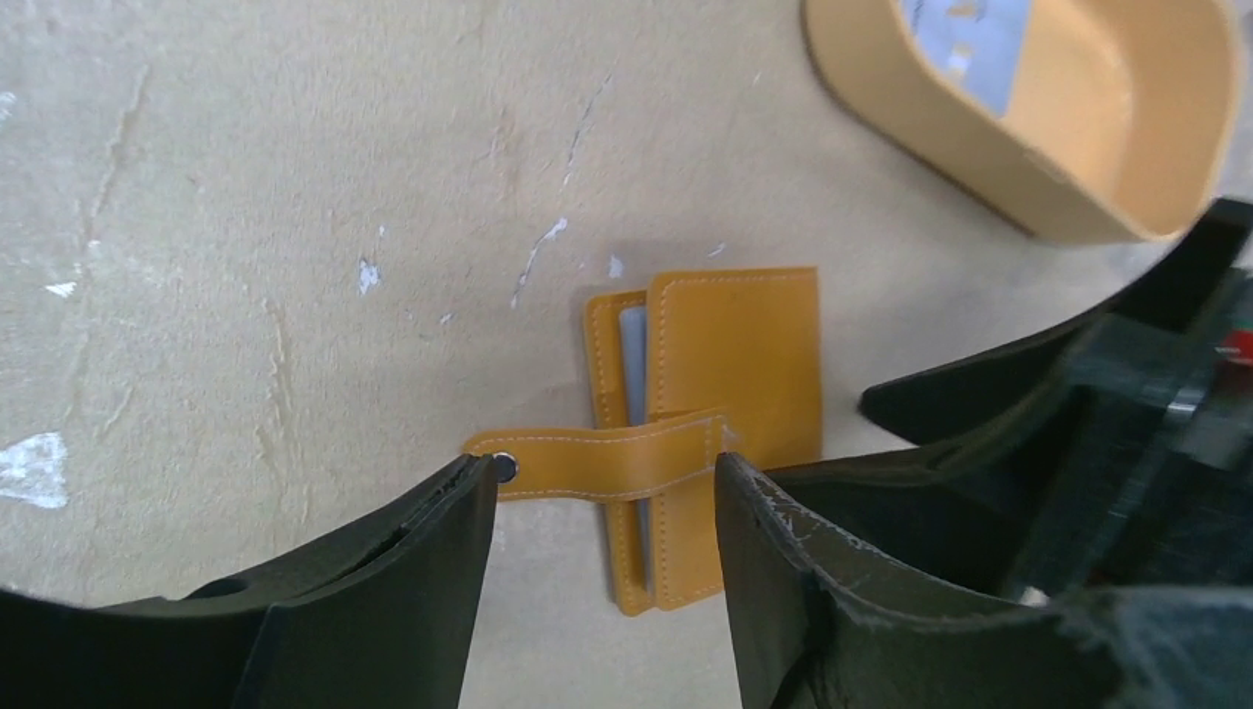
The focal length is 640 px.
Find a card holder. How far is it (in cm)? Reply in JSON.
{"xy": [733, 380], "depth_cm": 19.5}
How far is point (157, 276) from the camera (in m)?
0.148
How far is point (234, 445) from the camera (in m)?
0.158
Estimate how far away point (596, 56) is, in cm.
18.7
